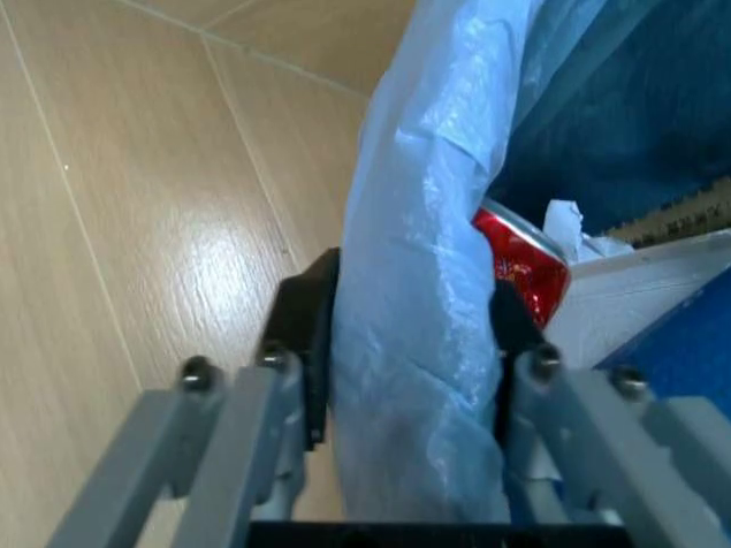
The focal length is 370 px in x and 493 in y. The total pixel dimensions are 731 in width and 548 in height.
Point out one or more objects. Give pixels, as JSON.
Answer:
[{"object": "red can", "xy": [520, 266]}, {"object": "blue liner bag", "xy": [417, 332]}]

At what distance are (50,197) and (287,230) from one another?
0.189 meters

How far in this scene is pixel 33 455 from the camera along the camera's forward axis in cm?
27.0

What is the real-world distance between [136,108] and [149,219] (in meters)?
0.075

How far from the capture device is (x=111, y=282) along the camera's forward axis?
293 mm

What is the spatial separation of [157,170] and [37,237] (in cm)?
9.7

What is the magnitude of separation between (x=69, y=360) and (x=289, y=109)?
0.751ft

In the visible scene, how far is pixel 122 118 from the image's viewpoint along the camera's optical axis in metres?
0.312

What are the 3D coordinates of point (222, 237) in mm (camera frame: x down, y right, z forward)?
(-22, -117, 308)

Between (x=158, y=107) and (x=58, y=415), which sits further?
(x=158, y=107)

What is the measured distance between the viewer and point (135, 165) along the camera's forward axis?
308 mm

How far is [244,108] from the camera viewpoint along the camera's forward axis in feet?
1.069

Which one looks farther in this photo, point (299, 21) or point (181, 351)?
point (299, 21)

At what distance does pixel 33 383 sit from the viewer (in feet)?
0.907

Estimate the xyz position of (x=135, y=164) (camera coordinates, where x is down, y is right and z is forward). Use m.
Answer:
(-0.068, -0.191, 0.308)

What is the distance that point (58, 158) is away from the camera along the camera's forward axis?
301 millimetres

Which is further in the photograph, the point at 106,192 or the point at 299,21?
the point at 299,21

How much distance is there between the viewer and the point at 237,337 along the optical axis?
298mm
